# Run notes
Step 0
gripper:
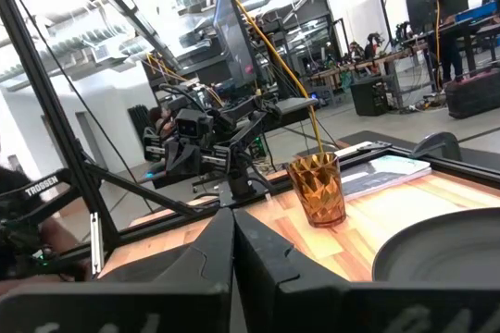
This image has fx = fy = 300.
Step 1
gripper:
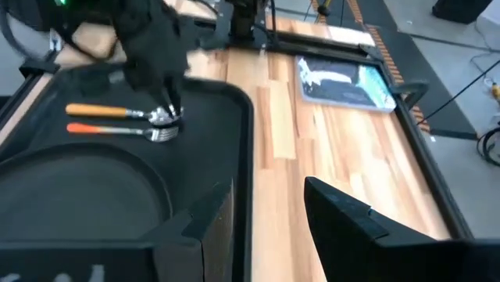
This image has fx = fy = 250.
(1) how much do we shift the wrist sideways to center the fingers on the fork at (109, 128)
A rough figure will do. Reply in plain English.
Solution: The sideways correction needed to align the end effector with the fork at (109, 128) is 24 cm to the left.
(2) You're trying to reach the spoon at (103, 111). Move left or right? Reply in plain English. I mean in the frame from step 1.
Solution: For alignment with the spoon at (103, 111), the direction of travel is left.
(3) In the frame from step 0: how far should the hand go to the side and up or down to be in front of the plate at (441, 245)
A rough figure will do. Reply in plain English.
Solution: For the TCP to aim directly at the plate at (441, 245), the required in-plane correction is 27 cm to the right and 16 cm down.
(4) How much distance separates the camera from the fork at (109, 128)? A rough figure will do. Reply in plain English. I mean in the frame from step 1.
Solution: Looking through the camera, the fork at (109, 128) is about 41 cm away.
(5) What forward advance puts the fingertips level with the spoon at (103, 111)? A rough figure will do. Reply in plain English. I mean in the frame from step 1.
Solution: In the gripper's forward direction, the gap from the tips to the spoon at (103, 111) measures 32 cm.
